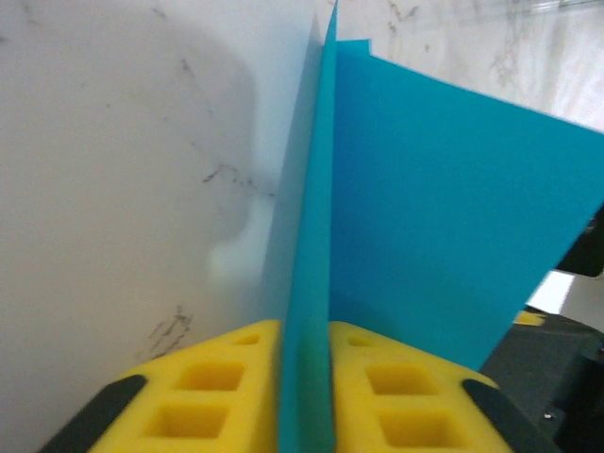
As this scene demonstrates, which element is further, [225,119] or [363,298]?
[363,298]

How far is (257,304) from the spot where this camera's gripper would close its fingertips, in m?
0.017

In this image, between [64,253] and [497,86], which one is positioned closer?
[64,253]

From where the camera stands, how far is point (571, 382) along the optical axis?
0.388ft

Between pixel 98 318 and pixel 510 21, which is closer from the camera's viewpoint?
pixel 98 318

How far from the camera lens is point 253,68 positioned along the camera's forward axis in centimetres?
8.8

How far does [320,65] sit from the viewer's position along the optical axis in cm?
10.9

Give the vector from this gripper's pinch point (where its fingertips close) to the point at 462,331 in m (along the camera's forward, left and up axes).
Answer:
(0.002, -0.042, 0.001)

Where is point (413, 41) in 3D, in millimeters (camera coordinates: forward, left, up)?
(159, -49, 80)

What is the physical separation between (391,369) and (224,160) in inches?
2.24

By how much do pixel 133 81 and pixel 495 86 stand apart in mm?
320

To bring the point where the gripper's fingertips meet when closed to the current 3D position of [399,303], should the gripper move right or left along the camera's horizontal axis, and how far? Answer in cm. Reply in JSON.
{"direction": "right", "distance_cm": 2.6}

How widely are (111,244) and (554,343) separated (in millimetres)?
120

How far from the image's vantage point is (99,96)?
0.202 feet

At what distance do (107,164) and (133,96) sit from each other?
0.043 ft

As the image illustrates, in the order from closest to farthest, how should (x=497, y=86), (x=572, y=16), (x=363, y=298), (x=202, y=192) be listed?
(x=202, y=192) → (x=363, y=298) → (x=497, y=86) → (x=572, y=16)

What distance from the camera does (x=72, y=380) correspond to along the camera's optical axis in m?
0.065

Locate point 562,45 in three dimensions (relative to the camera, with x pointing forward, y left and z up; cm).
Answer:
(61.6, -44.0, 30.2)

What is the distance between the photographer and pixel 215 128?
0.270 ft

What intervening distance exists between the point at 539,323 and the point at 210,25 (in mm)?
128

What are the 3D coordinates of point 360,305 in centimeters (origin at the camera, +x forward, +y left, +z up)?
(10.6, -1.7, -2.3)

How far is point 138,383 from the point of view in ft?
0.201

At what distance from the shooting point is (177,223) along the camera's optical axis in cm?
7.8

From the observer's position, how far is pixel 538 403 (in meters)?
0.107

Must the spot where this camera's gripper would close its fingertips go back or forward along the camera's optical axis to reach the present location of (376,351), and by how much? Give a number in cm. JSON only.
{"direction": "back", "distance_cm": 2.3}

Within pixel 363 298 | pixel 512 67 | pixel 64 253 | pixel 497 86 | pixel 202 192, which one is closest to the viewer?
pixel 64 253
